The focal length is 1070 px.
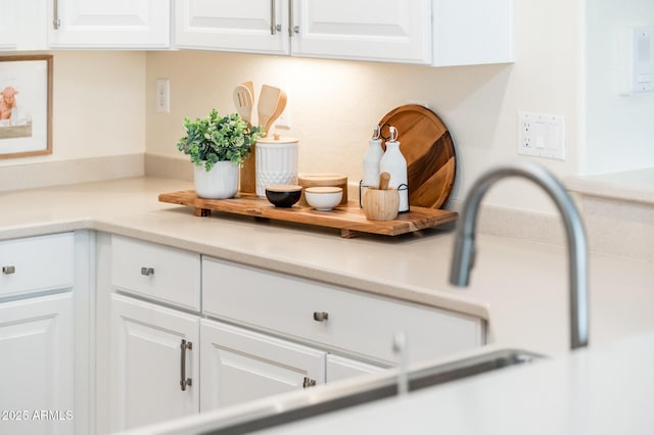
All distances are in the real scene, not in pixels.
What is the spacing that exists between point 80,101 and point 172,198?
0.76 m

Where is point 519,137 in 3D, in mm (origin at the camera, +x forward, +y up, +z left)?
(2688, 201, -483)

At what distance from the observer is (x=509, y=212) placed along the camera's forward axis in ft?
8.95

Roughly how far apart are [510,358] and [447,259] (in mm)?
869

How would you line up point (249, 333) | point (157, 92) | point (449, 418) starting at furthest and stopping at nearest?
point (157, 92) > point (249, 333) > point (449, 418)

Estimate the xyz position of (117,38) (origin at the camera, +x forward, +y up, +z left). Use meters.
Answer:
(3.15, 0.53, 0.62)

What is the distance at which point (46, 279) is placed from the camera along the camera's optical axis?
2.91 m

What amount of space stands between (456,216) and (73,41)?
1255mm

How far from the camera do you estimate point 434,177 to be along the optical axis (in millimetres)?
2838

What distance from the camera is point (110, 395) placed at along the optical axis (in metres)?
3.02

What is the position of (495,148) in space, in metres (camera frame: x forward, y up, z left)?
(2.75, 0.18, -0.43)

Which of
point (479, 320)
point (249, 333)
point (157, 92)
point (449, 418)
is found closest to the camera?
point (449, 418)

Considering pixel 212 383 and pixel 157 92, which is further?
pixel 157 92

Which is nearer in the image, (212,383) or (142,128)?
(212,383)

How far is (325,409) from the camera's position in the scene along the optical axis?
53.3 inches

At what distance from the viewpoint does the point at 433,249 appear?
102 inches

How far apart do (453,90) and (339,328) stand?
779 millimetres

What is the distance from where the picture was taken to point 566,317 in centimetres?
198

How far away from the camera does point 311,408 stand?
1.34 meters

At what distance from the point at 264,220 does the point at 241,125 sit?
270 mm

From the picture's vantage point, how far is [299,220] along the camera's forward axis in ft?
9.05

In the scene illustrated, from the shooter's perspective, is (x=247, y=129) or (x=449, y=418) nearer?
(x=449, y=418)

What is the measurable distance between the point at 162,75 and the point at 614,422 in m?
2.80
